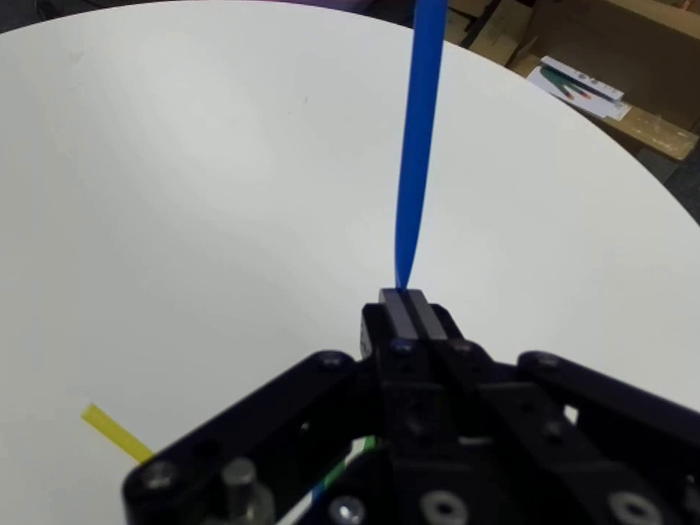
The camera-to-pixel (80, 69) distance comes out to 681 mm.
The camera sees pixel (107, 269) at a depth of 510 mm.
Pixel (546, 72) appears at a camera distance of 1739 mm.
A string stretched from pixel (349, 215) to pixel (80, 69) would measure 454 mm.
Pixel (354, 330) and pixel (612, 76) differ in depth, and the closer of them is pixel (354, 330).
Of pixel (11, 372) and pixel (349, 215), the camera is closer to pixel (11, 372).
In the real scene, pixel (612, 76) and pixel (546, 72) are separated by 193 mm, point to point.
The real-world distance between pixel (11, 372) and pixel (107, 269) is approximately 132 mm.
